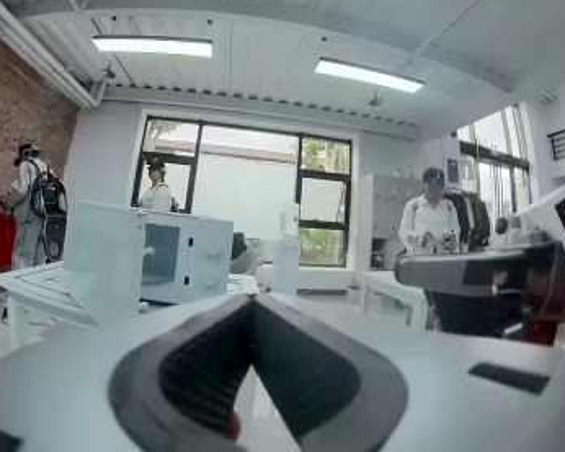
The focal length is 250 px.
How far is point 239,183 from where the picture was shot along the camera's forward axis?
3.633 m

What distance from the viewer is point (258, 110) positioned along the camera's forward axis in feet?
10.803

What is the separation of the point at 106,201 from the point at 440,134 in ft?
17.164

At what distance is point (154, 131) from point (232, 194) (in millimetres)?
1586

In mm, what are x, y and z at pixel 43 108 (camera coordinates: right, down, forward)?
(-2921, -1324, 1948)

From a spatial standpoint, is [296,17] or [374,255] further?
[374,255]

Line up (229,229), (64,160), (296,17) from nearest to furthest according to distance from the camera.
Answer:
1. (229,229)
2. (296,17)
3. (64,160)

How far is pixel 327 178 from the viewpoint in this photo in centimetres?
396.0

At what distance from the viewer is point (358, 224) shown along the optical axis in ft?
12.133

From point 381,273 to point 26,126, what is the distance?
382.9 centimetres

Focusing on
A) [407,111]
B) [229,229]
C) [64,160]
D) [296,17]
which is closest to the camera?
[229,229]

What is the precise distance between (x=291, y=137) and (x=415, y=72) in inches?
80.61

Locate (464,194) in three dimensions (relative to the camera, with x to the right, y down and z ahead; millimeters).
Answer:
(3164, -416, 3852)

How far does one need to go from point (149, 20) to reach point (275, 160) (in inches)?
102.16

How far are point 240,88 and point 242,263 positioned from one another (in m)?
2.408

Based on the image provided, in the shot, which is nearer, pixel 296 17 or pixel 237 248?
pixel 296 17

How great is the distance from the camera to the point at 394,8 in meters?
1.516

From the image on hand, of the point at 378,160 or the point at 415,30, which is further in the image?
the point at 378,160

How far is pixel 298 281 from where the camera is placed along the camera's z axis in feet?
11.498

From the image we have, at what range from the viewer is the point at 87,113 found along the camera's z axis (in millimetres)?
2714

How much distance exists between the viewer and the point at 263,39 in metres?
2.010

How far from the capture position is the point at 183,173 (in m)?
3.385

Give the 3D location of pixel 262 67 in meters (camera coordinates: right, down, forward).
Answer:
(-0.202, -1.848, 2.498)
